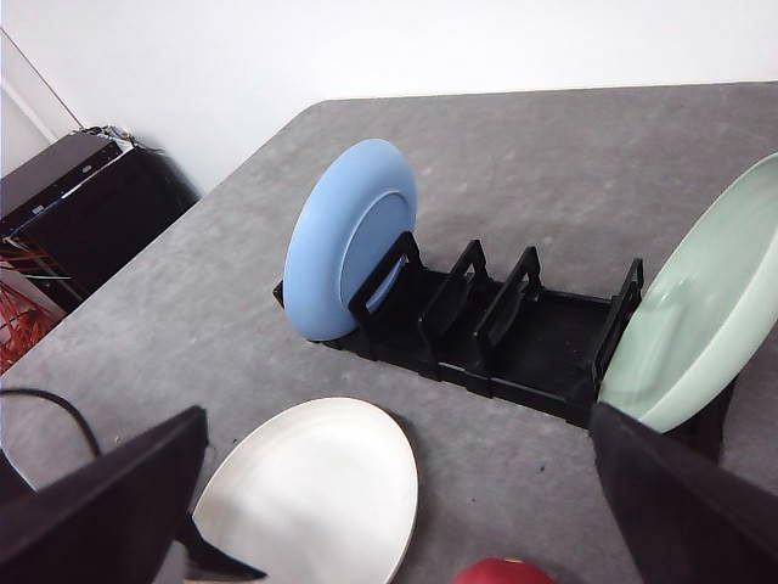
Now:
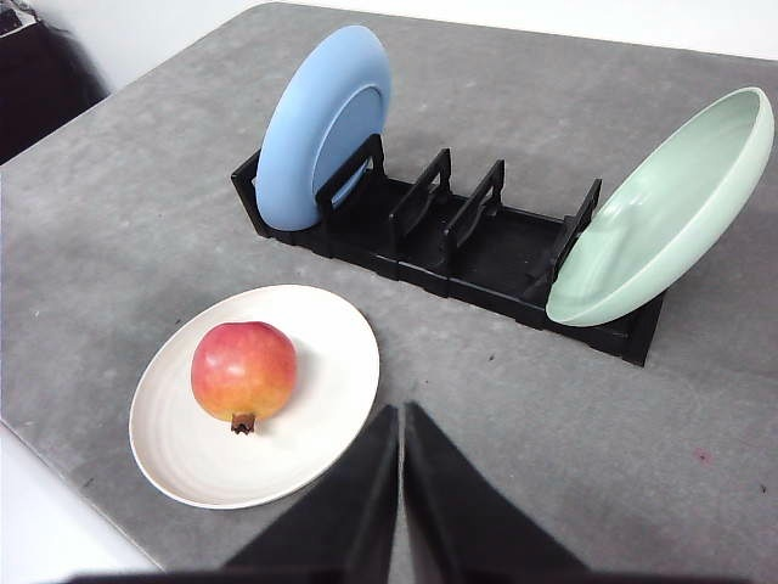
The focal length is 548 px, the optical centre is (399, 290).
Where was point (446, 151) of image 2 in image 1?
[476, 242]
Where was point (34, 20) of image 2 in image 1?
[132, 146]
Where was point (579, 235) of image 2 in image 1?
[629, 318]
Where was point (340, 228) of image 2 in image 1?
[382, 328]
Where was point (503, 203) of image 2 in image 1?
[545, 286]
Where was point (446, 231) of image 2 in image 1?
[475, 334]
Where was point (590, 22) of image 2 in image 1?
[631, 71]
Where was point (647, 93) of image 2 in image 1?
[701, 138]
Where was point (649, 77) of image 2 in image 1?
[702, 120]
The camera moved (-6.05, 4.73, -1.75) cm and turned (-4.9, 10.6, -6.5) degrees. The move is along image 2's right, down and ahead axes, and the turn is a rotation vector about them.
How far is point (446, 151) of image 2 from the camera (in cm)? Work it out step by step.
Match in image 1: (476, 242)
Lens distortion: small
Corrected for the turn = (476, 242) rotated by (4.9, -10.6, 6.5) degrees = (382, 198)
Disparity in x = 382 - 446 = -64 px
Pixels from centre = 382 - 399 = -17 px
Depth = (focal length * move right - pixels from centre * move ahead) / disparity = (548 * (-6.05) - (-17) * (-1.75)) / (-64) = (-3315.4 - 29.75) / (-64) = -3345.15 / (-64) = 52.3 cm
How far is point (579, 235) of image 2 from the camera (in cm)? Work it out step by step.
Match in image 1: (629, 318)
Lens distortion: small
Corrected for the turn = (629, 318) rotated by (4.9, -10.6, 6.5) degrees = (515, 290)
Disparity in x = 515 - 579 = -64 px
Pixels from centre = 515 - 399 = 116 px
Depth = (focal length * move right - pixels from centre * move ahead) / disparity = (548 * (-6.05) - 116 * (-1.75)) / (-64) = (-3315.4 - (-203)) / (-64) = -3112.4 / (-64) = 48.6 cm
